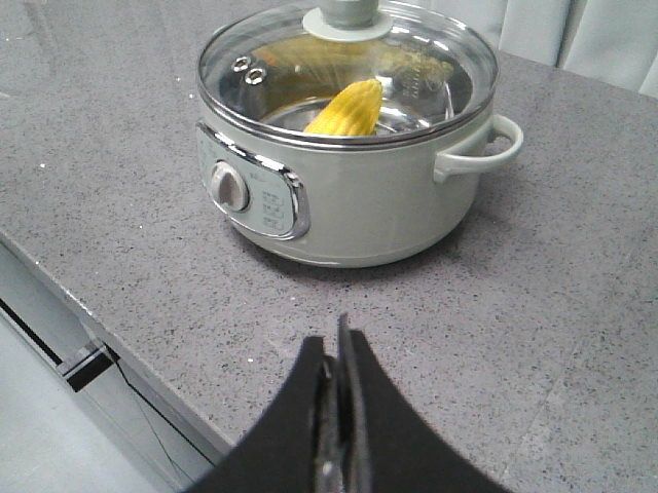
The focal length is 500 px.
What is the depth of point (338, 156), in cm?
33.1
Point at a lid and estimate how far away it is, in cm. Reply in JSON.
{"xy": [422, 55], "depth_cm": 45.8}
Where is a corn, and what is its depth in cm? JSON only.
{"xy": [351, 113], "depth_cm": 44.2}
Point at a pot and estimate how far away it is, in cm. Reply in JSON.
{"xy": [330, 200], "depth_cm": 35.3}
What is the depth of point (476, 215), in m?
0.482
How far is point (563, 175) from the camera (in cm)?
52.6
